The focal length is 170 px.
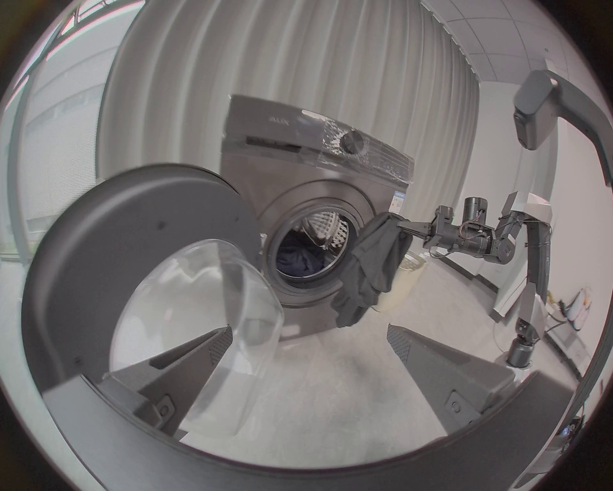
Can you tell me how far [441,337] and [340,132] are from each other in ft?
4.156

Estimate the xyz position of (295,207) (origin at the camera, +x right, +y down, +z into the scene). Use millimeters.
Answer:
(-27, -93, 412)

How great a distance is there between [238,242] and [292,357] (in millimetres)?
609

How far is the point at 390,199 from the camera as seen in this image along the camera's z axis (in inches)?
19.88

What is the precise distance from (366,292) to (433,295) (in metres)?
1.374

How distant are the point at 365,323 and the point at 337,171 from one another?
0.840 m

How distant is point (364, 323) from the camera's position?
34.00 inches

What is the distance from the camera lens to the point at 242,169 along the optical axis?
314 millimetres

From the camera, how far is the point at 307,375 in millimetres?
562

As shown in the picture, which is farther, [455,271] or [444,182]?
[455,271]

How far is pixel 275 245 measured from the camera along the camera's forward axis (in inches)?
17.08

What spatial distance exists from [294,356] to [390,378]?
0.455 metres

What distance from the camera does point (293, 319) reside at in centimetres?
62.3

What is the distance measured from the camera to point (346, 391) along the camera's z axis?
513mm

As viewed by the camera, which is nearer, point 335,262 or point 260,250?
point 260,250

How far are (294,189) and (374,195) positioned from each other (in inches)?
9.92

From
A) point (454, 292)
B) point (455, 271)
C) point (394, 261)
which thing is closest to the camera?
point (394, 261)

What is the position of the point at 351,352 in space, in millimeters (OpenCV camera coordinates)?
(219, 512, 687)

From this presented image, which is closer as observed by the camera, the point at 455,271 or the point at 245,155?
the point at 245,155

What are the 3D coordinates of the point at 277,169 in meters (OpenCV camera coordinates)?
(-0.062, -0.164, 0.341)

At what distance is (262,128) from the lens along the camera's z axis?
28.1 cm

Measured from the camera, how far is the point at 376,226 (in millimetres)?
372

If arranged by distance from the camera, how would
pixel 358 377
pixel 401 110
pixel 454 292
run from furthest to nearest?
pixel 454 292, pixel 401 110, pixel 358 377
